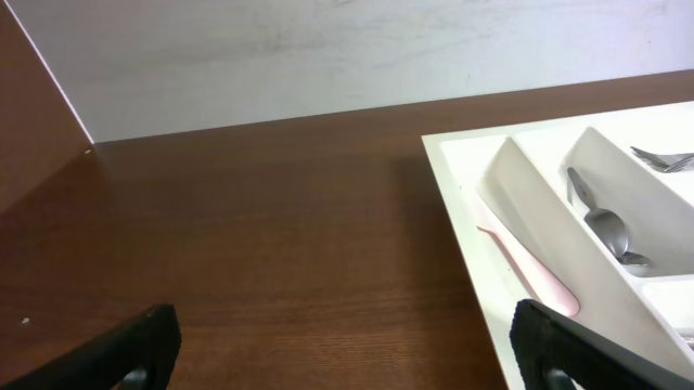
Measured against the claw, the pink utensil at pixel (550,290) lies right.
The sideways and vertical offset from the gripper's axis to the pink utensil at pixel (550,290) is 15.7 cm to the right and 11.3 cm down.
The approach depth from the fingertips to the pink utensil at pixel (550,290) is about 14.0 cm.
